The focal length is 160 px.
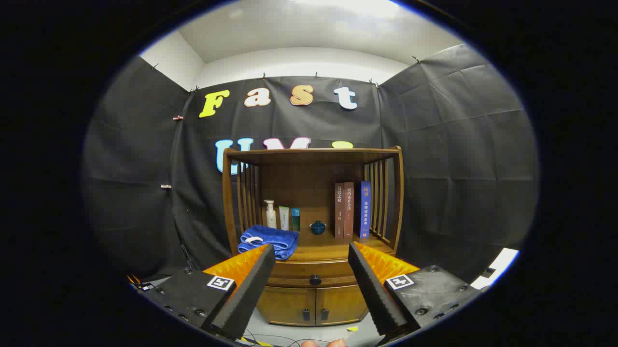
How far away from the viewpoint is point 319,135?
1.18 m

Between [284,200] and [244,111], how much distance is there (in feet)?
3.11

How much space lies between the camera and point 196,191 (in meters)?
1.02

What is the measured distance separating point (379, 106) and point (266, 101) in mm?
1031

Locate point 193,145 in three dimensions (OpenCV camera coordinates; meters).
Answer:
(-0.980, -0.327, 0.997)

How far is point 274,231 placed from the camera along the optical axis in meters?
0.54

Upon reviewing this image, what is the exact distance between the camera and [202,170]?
1.01m

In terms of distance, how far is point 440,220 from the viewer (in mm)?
680

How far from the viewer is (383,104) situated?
121.1 centimetres

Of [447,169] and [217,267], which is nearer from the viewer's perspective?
[217,267]

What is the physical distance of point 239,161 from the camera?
0.52 meters

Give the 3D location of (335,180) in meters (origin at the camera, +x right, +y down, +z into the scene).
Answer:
(0.113, 0.003, 0.773)

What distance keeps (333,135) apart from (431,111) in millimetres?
798

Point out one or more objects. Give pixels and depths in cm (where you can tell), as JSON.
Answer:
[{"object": "black cloth walls", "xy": [458, 159]}, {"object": "white wall", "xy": [299, 64], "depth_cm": 123.7}, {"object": "wooden cabinet", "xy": [313, 211], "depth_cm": 76.9}, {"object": "drawer knob", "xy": [316, 279], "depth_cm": 37.6}, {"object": "tabletop", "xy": [328, 250], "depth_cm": 49.9}, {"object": "white ceiling", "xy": [309, 24]}]

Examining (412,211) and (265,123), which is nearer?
(412,211)

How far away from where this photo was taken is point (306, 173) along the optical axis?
77.1cm

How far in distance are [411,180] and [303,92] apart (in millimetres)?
1201
